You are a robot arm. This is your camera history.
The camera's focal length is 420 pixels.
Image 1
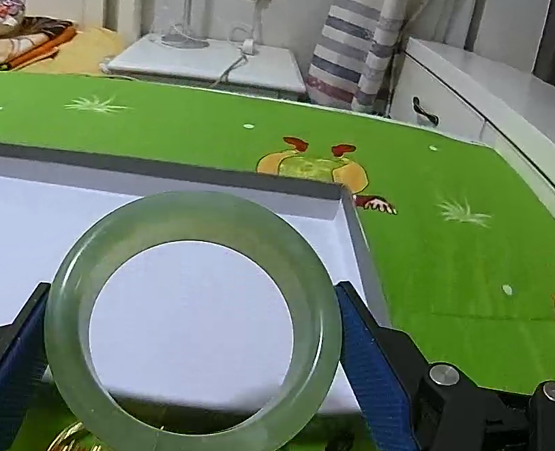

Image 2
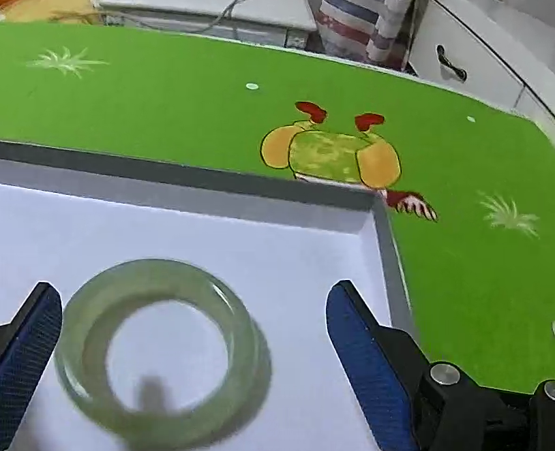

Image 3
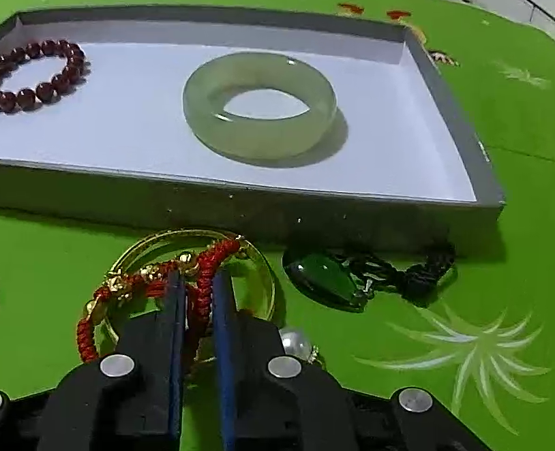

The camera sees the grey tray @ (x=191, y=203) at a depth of 14.9 cm.
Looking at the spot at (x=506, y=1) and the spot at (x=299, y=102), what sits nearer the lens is the spot at (x=299, y=102).
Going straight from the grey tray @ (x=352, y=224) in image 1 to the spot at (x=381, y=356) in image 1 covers 19.0 cm.
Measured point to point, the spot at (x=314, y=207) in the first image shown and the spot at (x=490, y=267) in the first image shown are 15.4 cm apart.
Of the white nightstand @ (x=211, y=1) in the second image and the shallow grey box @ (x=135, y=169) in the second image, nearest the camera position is the shallow grey box.
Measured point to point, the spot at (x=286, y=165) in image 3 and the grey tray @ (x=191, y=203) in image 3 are 6.2 cm apart.
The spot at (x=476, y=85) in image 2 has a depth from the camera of 58.5 cm.
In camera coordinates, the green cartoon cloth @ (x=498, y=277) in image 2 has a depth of 24.2 cm.
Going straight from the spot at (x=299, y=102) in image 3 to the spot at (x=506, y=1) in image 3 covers 57.4 cm.
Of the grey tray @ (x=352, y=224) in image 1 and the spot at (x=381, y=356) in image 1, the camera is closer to the spot at (x=381, y=356) in image 1.
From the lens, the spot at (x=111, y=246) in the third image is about 15.6 cm away.
